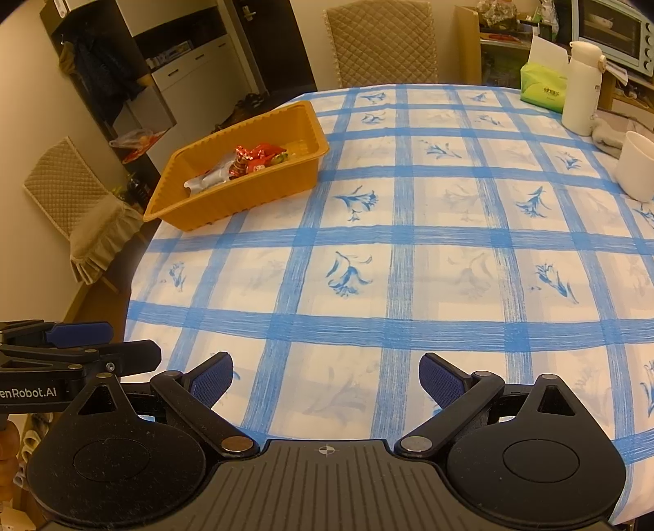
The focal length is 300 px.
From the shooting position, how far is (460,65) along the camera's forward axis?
104.8 centimetres

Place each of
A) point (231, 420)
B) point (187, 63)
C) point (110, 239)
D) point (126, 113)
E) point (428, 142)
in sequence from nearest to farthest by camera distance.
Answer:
point (231, 420) < point (428, 142) < point (110, 239) < point (126, 113) < point (187, 63)

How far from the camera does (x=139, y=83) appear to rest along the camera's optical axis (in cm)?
158.9

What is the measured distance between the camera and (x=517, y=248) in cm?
27.9

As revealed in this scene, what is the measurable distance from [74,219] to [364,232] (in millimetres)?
2005

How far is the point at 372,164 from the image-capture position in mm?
413

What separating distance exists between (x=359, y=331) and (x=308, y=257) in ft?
0.358

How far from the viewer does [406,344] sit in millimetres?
254

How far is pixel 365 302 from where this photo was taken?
28.8 centimetres

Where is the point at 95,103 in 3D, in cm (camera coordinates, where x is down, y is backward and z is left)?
(-125.2, -138.7, 161.1)

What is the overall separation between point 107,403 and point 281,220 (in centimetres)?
33.8

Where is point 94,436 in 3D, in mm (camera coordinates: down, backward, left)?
(35, -47, 53)

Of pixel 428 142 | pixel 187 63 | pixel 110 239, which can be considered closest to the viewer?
pixel 428 142

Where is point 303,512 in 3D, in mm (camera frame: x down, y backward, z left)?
(37, -39, 4)

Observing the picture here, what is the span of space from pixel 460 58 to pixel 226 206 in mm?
1297

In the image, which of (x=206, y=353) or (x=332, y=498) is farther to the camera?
(x=206, y=353)

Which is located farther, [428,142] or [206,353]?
[428,142]

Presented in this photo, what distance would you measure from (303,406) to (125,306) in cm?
167.4

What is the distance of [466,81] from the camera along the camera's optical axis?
1000 mm

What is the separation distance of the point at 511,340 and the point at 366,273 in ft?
0.511

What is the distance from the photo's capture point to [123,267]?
1635 mm

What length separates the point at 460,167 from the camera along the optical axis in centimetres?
37.1

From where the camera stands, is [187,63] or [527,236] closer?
[527,236]
